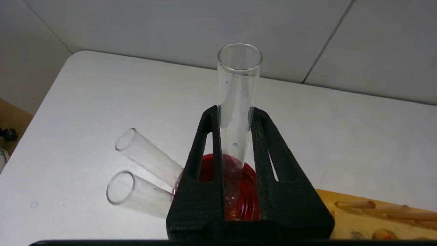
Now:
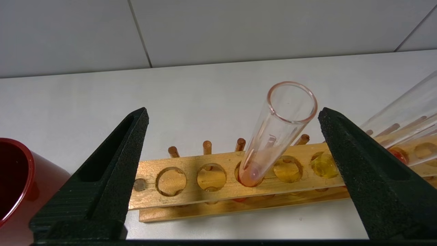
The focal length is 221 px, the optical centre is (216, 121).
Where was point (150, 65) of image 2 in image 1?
[302, 81]
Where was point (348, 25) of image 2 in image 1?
out of view
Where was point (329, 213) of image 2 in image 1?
out of view
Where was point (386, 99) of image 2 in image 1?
out of view
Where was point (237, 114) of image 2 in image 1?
[390, 159]
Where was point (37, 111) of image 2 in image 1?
[200, 104]
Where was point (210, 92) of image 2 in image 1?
[363, 127]
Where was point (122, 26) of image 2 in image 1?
[308, 48]
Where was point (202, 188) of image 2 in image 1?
out of view
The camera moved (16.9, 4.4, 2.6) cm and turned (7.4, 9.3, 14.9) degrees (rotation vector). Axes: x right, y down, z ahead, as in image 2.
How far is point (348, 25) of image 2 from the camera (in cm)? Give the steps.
In image 1: out of view, so can't triangulate
Depth ≈ 31.2 cm
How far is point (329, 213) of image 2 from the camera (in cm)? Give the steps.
In image 1: out of view, so can't triangulate
Depth ≈ 24.0 cm
